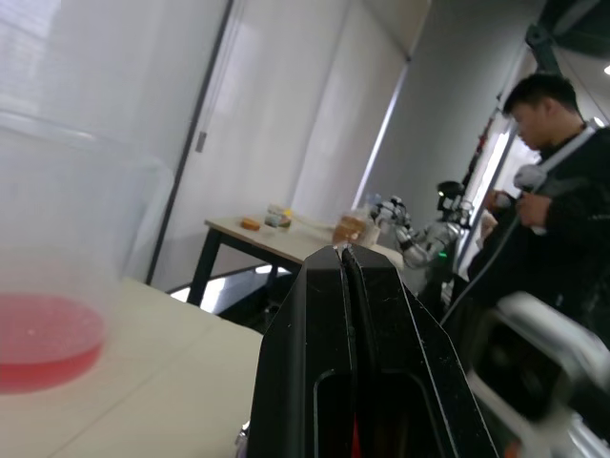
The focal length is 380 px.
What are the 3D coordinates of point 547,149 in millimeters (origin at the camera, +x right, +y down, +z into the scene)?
(704, -231, 1081)

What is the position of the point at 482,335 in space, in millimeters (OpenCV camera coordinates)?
(94, 57, 199)

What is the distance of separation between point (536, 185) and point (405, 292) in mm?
1121

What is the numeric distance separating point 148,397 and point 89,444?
0.086 metres

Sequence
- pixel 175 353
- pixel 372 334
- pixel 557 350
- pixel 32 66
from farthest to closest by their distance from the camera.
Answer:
pixel 32 66
pixel 175 353
pixel 557 350
pixel 372 334

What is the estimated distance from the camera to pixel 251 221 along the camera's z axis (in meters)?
1.541

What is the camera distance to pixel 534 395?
0.169 meters

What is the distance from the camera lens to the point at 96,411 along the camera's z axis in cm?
38.8

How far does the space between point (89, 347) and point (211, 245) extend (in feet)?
3.096

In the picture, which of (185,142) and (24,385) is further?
(185,142)

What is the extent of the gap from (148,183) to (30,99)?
562mm

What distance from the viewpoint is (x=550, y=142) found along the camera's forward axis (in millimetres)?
1071

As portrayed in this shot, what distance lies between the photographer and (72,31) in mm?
822

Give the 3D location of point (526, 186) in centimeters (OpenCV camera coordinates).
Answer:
(60.7, -11.6, 102.3)

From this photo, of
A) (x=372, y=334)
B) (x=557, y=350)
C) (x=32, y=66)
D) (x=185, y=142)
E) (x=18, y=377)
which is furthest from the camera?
(x=185, y=142)

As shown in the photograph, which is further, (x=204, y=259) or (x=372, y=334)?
(x=204, y=259)

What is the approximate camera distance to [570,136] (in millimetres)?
1044

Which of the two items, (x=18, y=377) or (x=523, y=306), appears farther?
(x=18, y=377)

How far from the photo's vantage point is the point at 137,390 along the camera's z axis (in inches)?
17.17

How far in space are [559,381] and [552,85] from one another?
3.904 feet

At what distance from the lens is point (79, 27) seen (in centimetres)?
83.1

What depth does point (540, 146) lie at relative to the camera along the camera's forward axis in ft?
3.594

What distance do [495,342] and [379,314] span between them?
15.4cm
